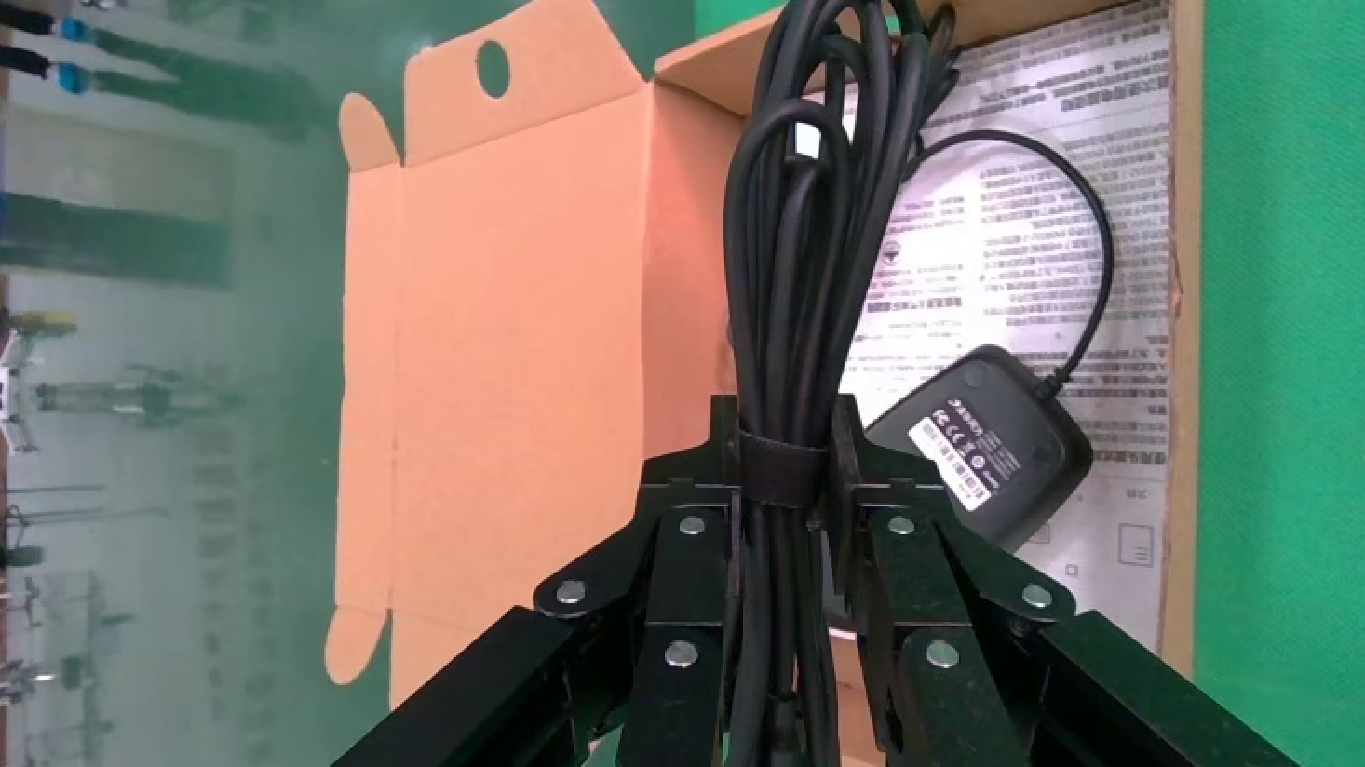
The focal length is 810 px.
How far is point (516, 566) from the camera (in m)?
0.361
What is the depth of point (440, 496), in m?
0.395
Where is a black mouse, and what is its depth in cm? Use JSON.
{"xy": [986, 444], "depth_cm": 23.1}
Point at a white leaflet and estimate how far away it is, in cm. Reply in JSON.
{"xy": [1049, 211], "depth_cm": 23.6}
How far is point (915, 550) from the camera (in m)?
0.115
